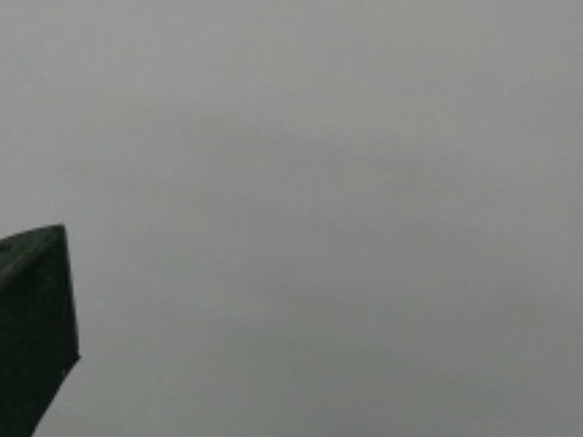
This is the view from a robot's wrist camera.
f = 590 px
- What's the depth of the spot at pixel column 98, row 264 in this frame, in centimetres?
- 15.6 centimeters.
- So how far is the spot at pixel column 147, row 47 from the spot at pixel column 362, row 150, in centimetres?
- Approximately 8.5 centimeters.
- Tell me the distance from the viewpoint to the spot at pixel column 193, row 310. In centimetres, please.
- The spot at pixel column 193, row 310 sits about 15.2 centimeters away.
- Say the depth of the spot at pixel column 147, row 47. In centimetres, please.
- Its depth is about 20.7 centimeters.
- Let me know the depth of the spot at pixel column 362, row 150. In centimetres, please.
- Somewhere near 19.2 centimeters.
- Next, the distance between the spot at pixel column 261, row 134 and the spot at pixel column 310, row 104. In centimetres, please.
- The distance is about 2.3 centimeters.
- Roughly how far is the spot at pixel column 98, row 264 from the spot at pixel column 193, row 310 in the actual scene, in centimetres?
- Around 2.9 centimeters.
- Of the spot at pixel column 386, row 245 and the spot at pixel column 310, row 104, which has the smaller depth?
- Going with the spot at pixel column 386, row 245.
